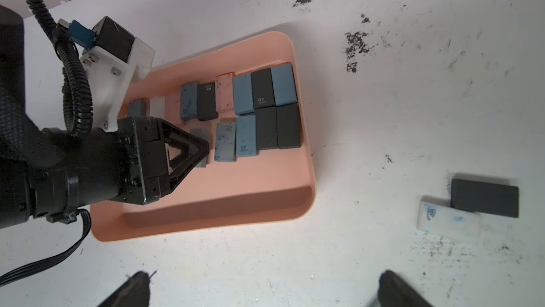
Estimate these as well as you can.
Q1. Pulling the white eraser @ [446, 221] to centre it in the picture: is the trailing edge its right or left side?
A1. right

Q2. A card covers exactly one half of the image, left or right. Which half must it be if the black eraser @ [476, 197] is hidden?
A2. right

